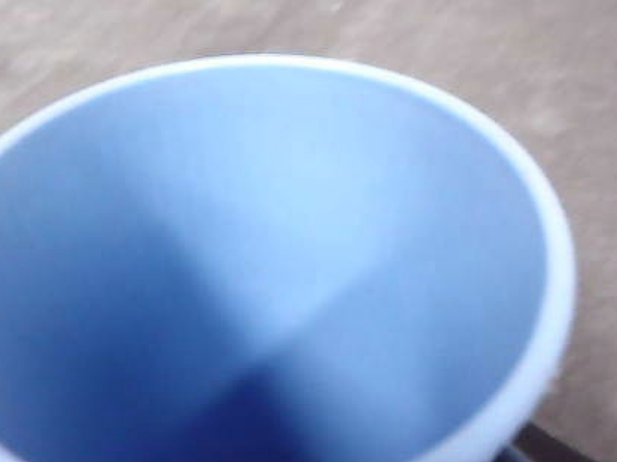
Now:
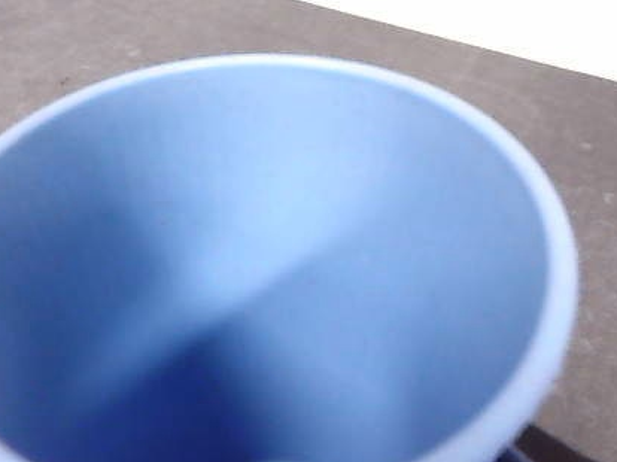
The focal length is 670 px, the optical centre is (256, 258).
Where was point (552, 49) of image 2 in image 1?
out of view
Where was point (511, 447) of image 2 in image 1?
on the gripper
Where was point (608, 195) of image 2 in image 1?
out of view
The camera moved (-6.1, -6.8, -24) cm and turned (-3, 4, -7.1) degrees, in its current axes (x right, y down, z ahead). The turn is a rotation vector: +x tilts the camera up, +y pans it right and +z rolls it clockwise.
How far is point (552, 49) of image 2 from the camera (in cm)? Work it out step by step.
In image 1: out of view, so can't triangulate
Depth ≈ 71.9 cm
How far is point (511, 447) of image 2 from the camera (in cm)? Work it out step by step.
In image 1: it moves with the camera, so can't triangulate
Depth ≈ 10.3 cm
